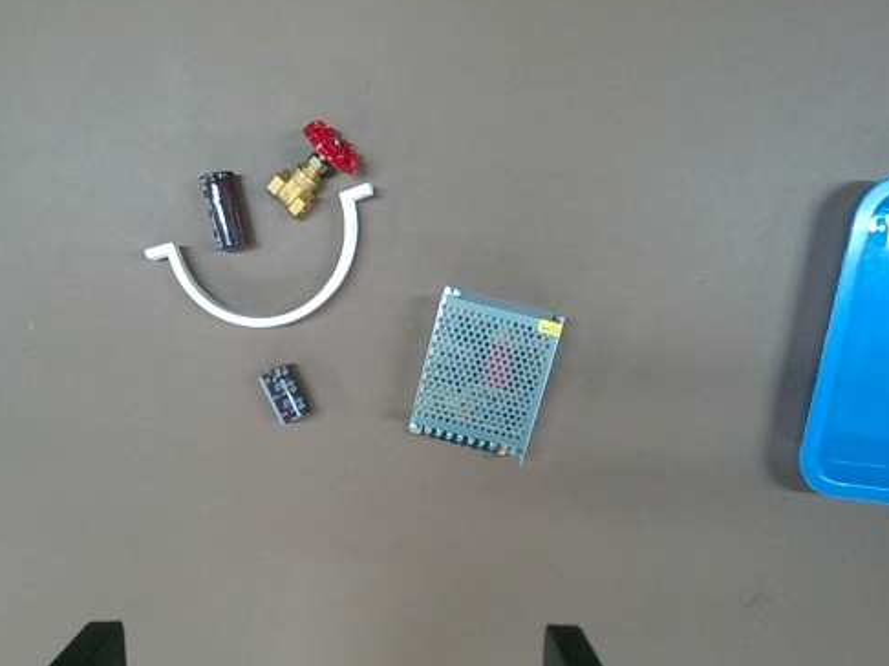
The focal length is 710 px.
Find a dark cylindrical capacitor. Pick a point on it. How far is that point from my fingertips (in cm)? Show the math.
Where the fingertips would meet: at (334, 663), depth ≈ 16.4 cm
Dark cylindrical capacitor: at (220, 185), depth ≈ 57.7 cm
Ahead = object depth - fingertip depth = 57.7 - 16.4 = 41.3 cm
Right of the fingertips ≈ -11.9 cm
Down from the fingertips ≈ -23.4 cm
Total distance = √(ahead² + right² + down²) = √(41.3² + (-11.9)² + (-23.4)²) = 48.9 cm
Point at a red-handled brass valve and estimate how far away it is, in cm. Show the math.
Pixel: (293, 185)
Edge pixels: (278, 201), (341, 137)
Size in pixels = √((341 - 278)² + (201 - 137)²) = 90 px
Actual size ≈ 7.3 cm
Distance = focal length · actual size / size in pixels = 710 · 7.3 / 90 = 57.6 cm
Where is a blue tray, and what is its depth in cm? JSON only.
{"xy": [882, 416], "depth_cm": 60.9}
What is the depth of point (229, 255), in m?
0.616
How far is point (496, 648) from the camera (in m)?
0.672
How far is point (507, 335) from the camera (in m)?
0.581
